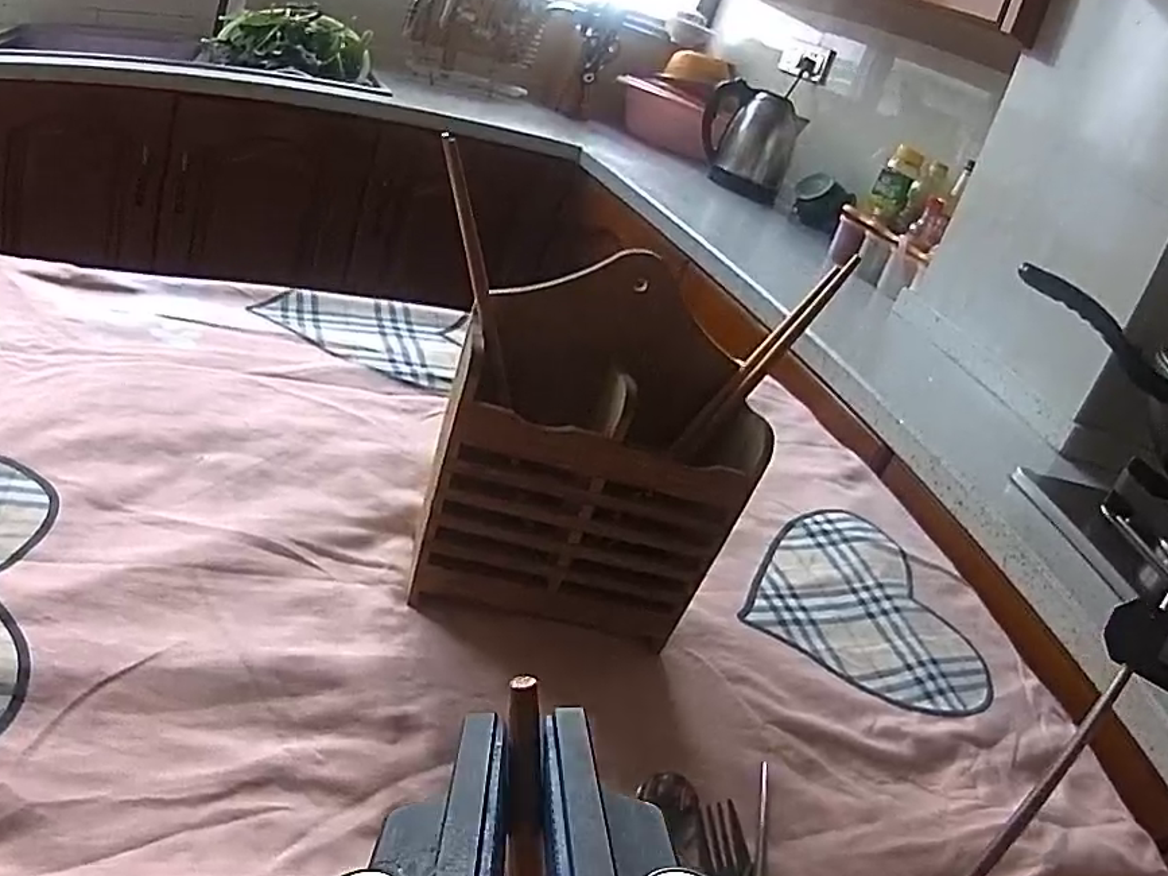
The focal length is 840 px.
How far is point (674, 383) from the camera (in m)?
0.414
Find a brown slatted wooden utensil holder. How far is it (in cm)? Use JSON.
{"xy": [565, 522], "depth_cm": 39.1}
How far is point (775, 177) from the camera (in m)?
1.515
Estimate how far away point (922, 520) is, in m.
0.705
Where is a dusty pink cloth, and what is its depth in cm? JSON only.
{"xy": [243, 693], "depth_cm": 33.4}
